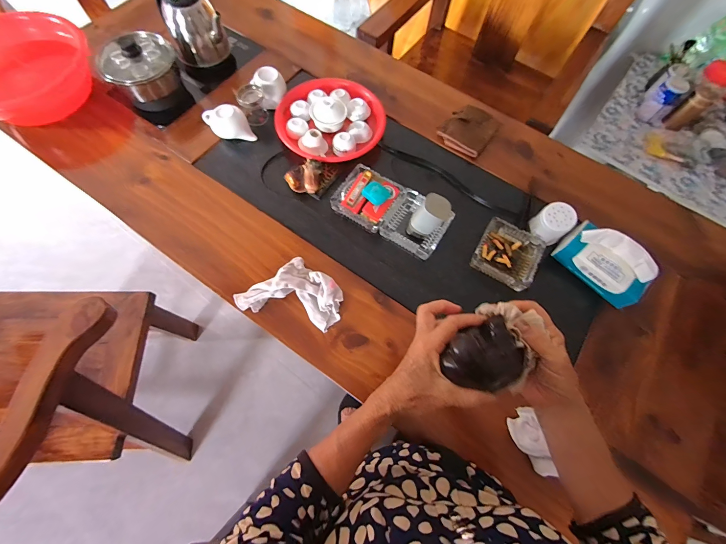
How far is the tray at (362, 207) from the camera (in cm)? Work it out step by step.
Opposite edges: (341, 183), (388, 210)
Physical span: about 11.7 cm
Apparent span = sqrt((388 - 341)^2 + (210 - 183)^2) = 54 px
Focal length: about 310 px
Depth = focal length * physical span / apparent span = 310 * 11.7 / 54 = 67.2 cm
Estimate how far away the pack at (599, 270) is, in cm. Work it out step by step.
Opposite edges: (568, 232), (644, 293)
Physical span: about 19.0 cm
Apparent span = sqrt((644 - 568)^2 + (293 - 232)^2) = 97 px
Depth = focal length * physical span / apparent span = 310 * 19.0 / 97 = 60.7 cm
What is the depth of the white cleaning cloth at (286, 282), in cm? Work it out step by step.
Opposite edges: (235, 294), (338, 321)
Physical span: about 20.2 cm
Apparent span = sqrt((338 - 235)^2 + (321 - 294)^2) = 106 px
Depth = focal length * physical span / apparent span = 310 * 20.2 / 106 = 59.1 cm
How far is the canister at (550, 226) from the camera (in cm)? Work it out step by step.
Opposite edges: (537, 237), (571, 206)
Physical span: about 9.6 cm
Apparent span = sqrt((571 - 537)^2 + (237 - 206)^2) = 46 px
Depth = focal length * physical span / apparent span = 310 * 9.6 / 46 = 64.7 cm
